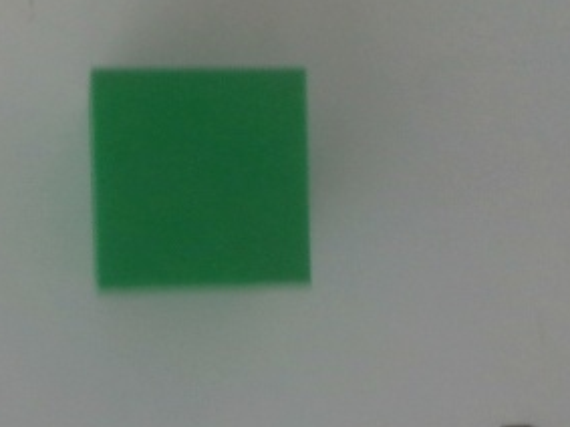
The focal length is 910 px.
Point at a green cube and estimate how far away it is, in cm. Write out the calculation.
Location: (198, 127)
Edge pixels: (197, 69), (202, 282)
Size in the image = √((202 − 197)² + (282 − 69)²) = 213 px
Physical size ≈ 4.7 cm
Depth = focal length × physical size ÷ size in the image = 910 × 4.7 ÷ 213 = 20.1 cm
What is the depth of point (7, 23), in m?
0.246
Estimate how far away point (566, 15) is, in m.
0.265
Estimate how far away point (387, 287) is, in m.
0.261
